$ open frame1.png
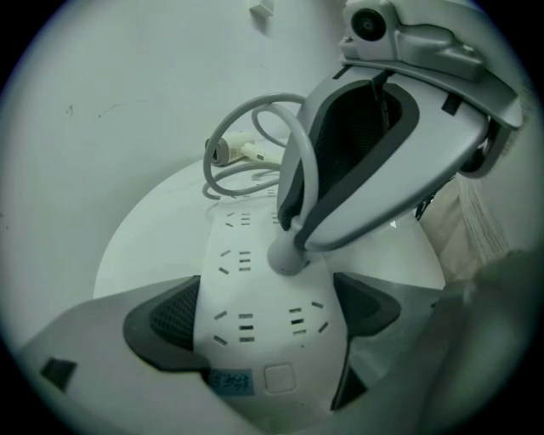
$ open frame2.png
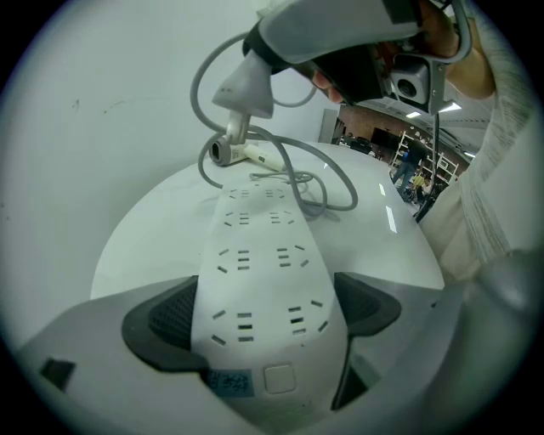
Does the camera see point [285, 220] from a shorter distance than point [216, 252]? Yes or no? No
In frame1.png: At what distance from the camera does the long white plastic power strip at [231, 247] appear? 9.7cm
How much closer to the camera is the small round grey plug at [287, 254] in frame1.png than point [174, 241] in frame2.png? 3.5cm
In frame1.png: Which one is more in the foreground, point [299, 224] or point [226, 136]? Point [299, 224]
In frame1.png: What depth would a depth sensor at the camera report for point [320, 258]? 10.1cm
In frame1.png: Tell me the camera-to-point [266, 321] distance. 6.2cm
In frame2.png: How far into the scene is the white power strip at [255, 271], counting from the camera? 8.3cm
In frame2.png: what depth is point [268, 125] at 48.4cm
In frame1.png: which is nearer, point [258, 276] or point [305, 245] Point [305, 245]
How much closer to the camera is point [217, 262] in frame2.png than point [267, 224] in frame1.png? 2.7cm
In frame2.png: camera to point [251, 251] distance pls 9.4cm
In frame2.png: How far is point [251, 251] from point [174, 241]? 9.8cm
